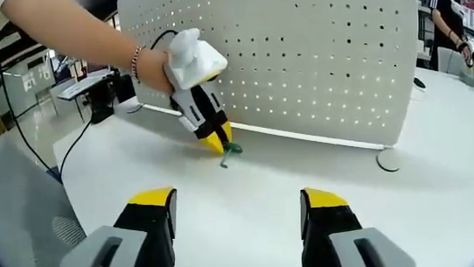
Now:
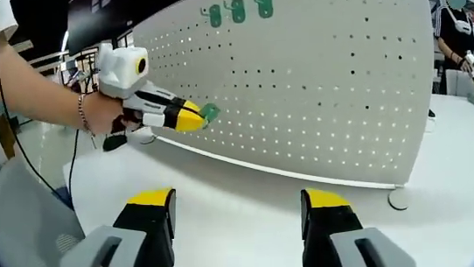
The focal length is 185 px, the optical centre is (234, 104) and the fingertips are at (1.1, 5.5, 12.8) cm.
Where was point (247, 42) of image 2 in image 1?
[227, 0]
